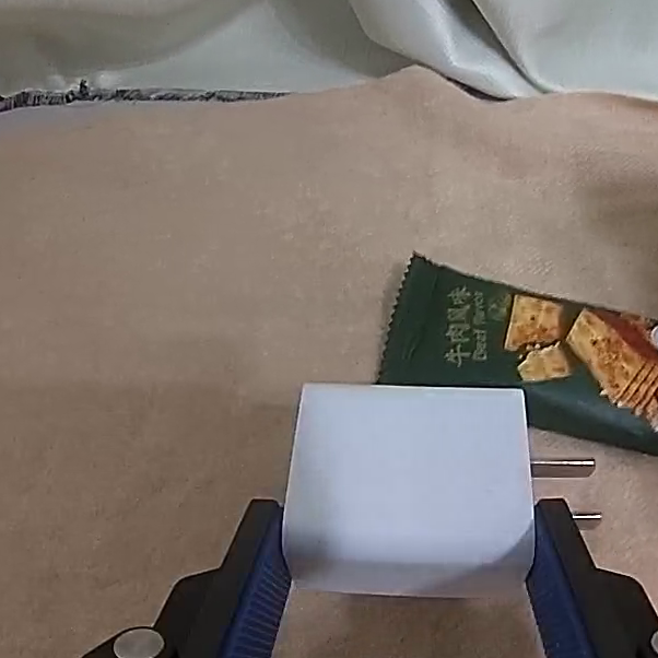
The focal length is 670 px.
Q1. Of the statements the white charger block at (409, 495) is nearer or the green cracker packet at (610, 377) is nearer, regarding closeness to the lens, which one is an error?
A1. The green cracker packet is nearer.

Q2. Excluding the object nearer the left edge of the view, which one remains, the white charger block at (409, 495) or the green cracker packet at (610, 377)?
A2. The green cracker packet.

Q3. If you edit the photo so the green cracker packet at (610, 377) and the white charger block at (409, 495) trade places, would the green cracker packet at (610, 377) then be on the right or left of the white charger block at (409, 495)?
A3. Left.

Q4. Picture a shutter sliding up over the image from the bottom. Which gets covered first: the white charger block at (409, 495) or the green cracker packet at (610, 377)?
A4. The white charger block.

Q5. Starting a slow upward pan at the bottom of the picture, which would a viewer see before the other: the green cracker packet at (610, 377) or the white charger block at (409, 495)?
A5. The white charger block.

Q6. A robot ignoring depth compares the image sizes of the white charger block at (409, 495) and the green cracker packet at (610, 377). Would it overestimate or underestimate the true size of the white charger block at (409, 495) relative to the green cracker packet at (610, 377)?
A6. Overestimate.

